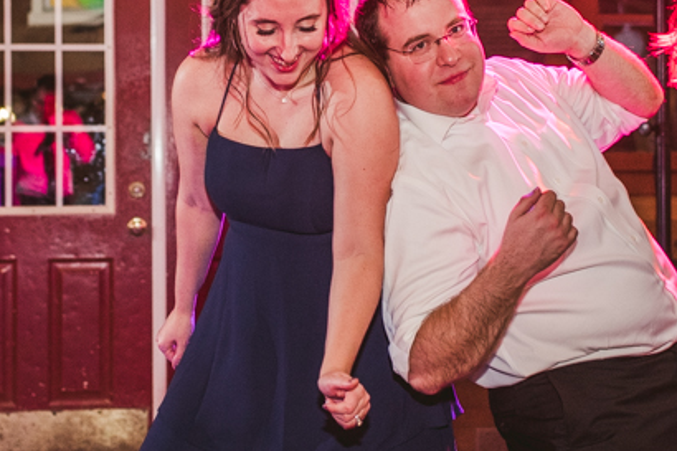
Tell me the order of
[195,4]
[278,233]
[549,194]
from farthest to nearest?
[195,4] > [278,233] > [549,194]

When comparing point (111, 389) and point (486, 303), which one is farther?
point (111, 389)

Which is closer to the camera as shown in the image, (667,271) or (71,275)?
(667,271)

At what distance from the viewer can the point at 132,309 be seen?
3.86 metres

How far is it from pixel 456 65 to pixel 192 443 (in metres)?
0.77

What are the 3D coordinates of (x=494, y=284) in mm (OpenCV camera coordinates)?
(227, 86, 1404)

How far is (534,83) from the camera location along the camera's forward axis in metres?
1.80

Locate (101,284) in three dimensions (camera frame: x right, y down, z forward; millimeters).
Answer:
(-940, 234, 3845)

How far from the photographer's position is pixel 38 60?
12.6 feet

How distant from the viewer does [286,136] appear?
5.37 feet

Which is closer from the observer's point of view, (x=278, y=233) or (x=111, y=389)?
(x=278, y=233)

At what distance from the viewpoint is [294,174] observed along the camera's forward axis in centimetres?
162

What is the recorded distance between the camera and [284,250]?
5.40 ft

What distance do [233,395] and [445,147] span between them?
0.54m

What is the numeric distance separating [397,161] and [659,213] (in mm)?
1799

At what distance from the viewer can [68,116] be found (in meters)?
3.85

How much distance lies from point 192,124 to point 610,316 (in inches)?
32.6

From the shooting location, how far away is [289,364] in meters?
1.61

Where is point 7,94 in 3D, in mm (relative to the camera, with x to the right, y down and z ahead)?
(-1321, -522, 3827)

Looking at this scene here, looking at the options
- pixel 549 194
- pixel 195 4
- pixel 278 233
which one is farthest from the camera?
pixel 195 4

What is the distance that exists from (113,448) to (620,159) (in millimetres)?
2328

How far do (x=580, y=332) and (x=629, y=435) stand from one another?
0.18m

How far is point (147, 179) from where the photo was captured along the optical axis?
152 inches
